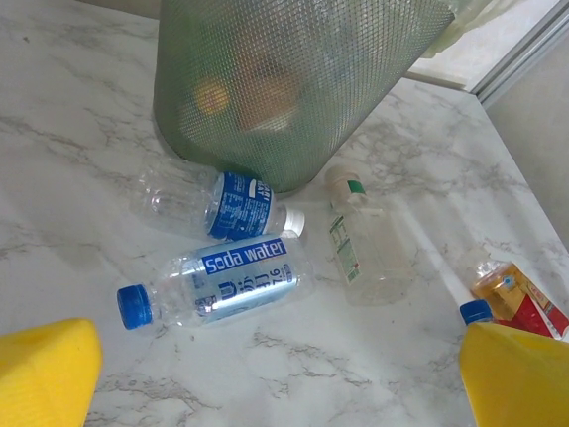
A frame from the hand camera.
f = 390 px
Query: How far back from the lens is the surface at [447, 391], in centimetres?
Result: The depth is 40.0 cm.
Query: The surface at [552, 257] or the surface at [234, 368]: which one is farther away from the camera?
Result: the surface at [552, 257]
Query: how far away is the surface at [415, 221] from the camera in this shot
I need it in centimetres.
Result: The depth is 52.0 cm.
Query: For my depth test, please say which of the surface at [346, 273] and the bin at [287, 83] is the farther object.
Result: The surface at [346, 273], it's more distant.
